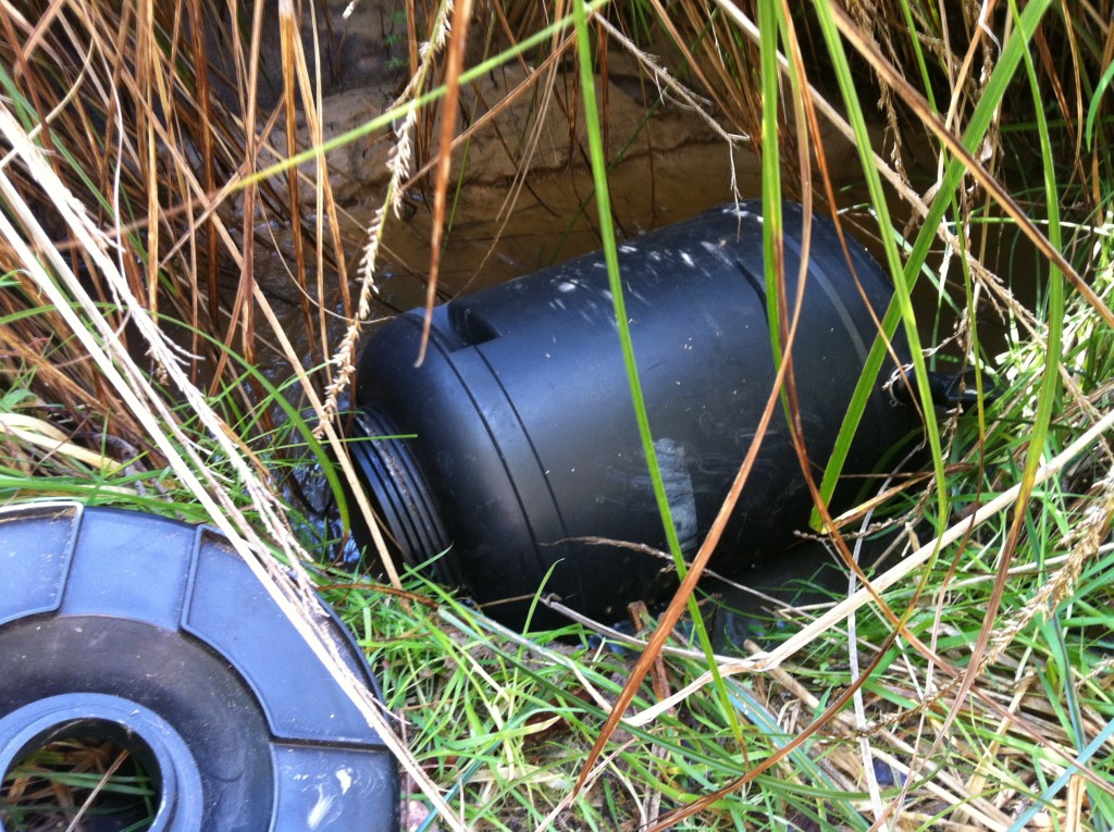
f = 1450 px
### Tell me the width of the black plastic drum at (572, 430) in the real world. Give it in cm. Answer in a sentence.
For the black plastic drum at (572, 430), the width is 24.8 centimetres.

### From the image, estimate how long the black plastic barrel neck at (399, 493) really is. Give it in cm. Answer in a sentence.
Taking its longest dimension, the black plastic barrel neck at (399, 493) measures about 13.9 centimetres.

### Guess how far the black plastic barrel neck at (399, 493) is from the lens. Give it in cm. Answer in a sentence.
In this image, the depth of the black plastic barrel neck at (399, 493) is roughly 106.1 centimetres.

